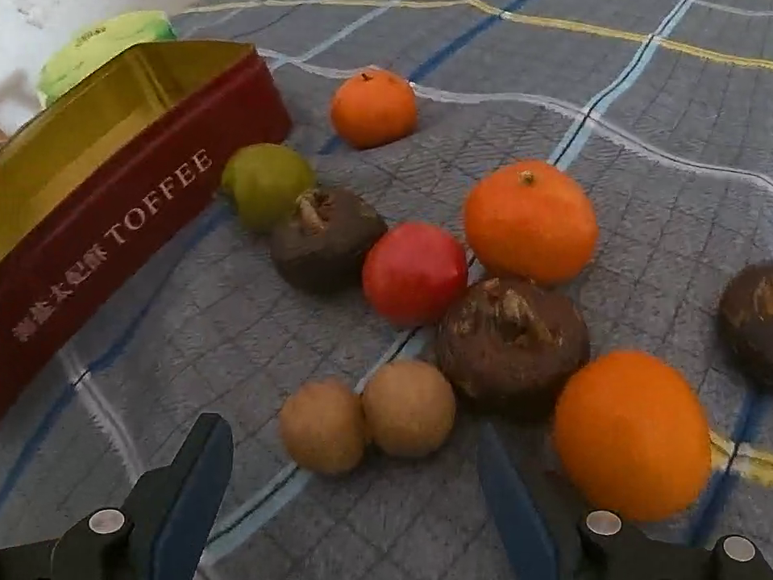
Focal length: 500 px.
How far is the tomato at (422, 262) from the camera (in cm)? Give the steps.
True span: about 3.1 cm
Edges: (380, 312), (449, 233)
Span in the image = sqrt((449 - 380)^2 + (312 - 233)^2) = 105 px
Distance = focal length * true span / span in the image = 500 * 3.1 / 105 = 14.8 cm
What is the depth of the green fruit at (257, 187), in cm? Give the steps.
True span: about 3.1 cm
Edges: (236, 209), (294, 151)
Span in the image = sqrt((294 - 236)^2 + (209 - 151)^2) = 82 px
Distance = focal length * true span / span in the image = 500 * 3.1 / 82 = 18.9 cm
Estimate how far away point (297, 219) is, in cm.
16.5
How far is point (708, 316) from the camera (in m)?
0.122
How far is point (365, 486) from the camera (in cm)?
12.4
